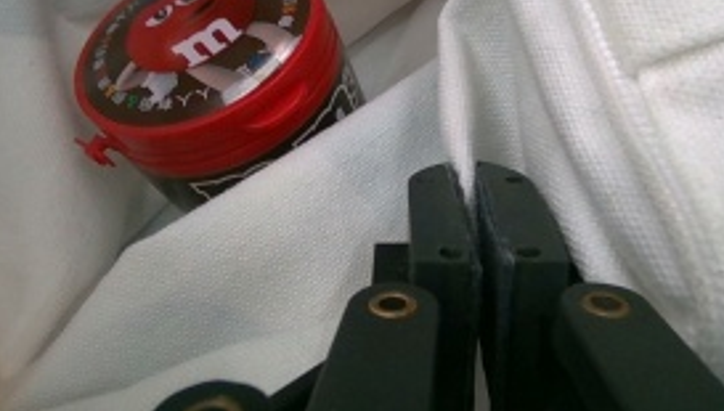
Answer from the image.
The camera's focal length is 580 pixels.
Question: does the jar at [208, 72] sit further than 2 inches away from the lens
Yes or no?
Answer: Yes

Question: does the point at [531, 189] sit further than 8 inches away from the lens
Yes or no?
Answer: No

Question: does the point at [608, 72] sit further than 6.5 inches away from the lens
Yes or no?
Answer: No

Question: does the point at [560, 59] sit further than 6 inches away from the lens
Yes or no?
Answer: No

